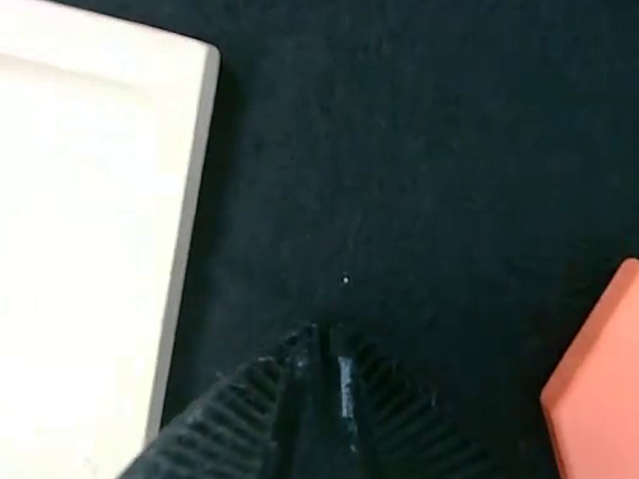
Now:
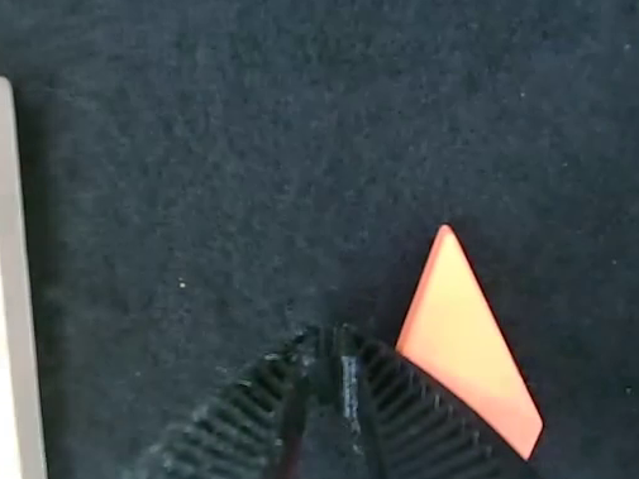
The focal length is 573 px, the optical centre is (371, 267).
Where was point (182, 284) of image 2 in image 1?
[346, 279]
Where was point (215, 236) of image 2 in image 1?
[392, 235]
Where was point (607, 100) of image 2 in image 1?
out of view
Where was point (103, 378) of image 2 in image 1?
[245, 363]
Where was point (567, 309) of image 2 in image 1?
out of view
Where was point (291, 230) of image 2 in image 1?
[470, 239]
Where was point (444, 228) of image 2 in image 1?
[636, 261]
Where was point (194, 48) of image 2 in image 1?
[412, 41]
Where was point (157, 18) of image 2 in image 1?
[381, 4]
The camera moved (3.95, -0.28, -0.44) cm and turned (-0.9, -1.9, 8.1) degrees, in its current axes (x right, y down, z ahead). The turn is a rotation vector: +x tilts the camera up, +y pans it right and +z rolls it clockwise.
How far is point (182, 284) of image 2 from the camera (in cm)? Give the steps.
Same point in image 1: (346, 279)
Lens distortion: small
Corrected for the turn = (346, 279) rotated by (0.9, 1.9, -8.1) degrees = (366, 272)
Shift in x = 366 - 182 = 184 px
Pixels from centre = 366 - 371 = -5 px
Depth = (focal length × move right - pixels from centre × move ahead) / shift = (573 × 3.95 - (-5) × (-0.44)) / 184 = (2263.35 - 2.2) / 184 = 2261.15 / 184 = 12.3 cm
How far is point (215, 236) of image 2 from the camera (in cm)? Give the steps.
Same point in image 1: (392, 235)
Lens distortion: small
Corrected for the turn = (392, 235) rotated by (0.9, 1.9, -8.1) degrees = (406, 222)
Shift in x = 406 - 215 = 191 px
Pixels from centre = 406 - 371 = 35 px
Depth = (focal length × move right - pixels from centre × move ahead) / shift = (573 × 3.95 - 35 × (-0.44)) / 191 = (2263.35 - (-15.4)) / 191 = 2278.75 / 191 = 11.9 cm
